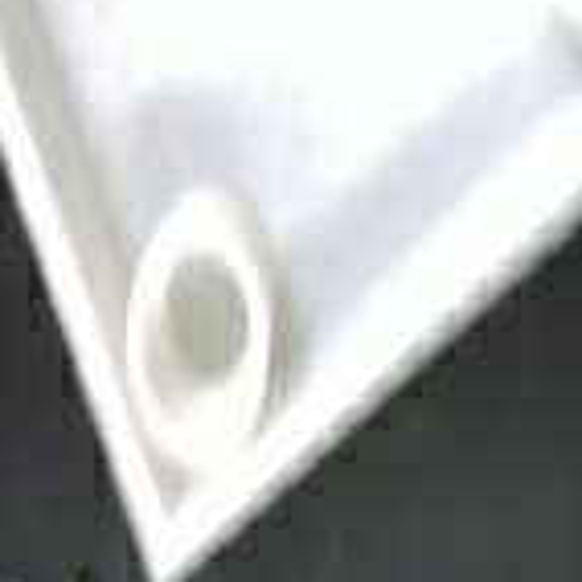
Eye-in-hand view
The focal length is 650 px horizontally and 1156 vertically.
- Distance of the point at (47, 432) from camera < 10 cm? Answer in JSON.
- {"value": false}
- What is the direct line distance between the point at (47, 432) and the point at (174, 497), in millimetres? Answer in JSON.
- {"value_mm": 49}
